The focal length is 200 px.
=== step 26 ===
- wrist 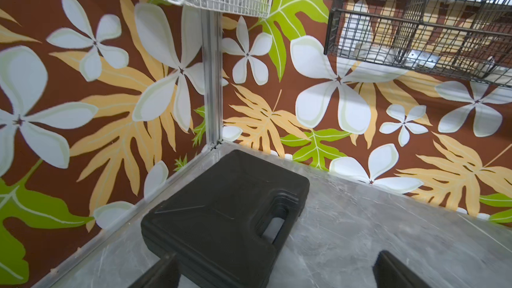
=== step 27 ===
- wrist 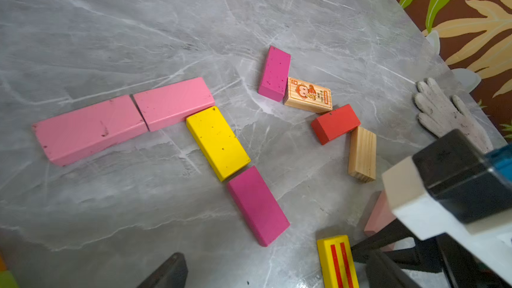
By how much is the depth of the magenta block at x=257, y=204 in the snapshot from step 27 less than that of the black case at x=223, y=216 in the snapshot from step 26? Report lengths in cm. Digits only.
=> 12.4
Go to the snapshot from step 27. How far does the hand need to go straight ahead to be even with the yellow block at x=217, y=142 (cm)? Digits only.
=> 9.9
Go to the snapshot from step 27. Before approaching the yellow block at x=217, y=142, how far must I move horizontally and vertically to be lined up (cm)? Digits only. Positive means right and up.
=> -5.2, +1.5
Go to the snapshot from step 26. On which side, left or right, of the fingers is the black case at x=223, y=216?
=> left
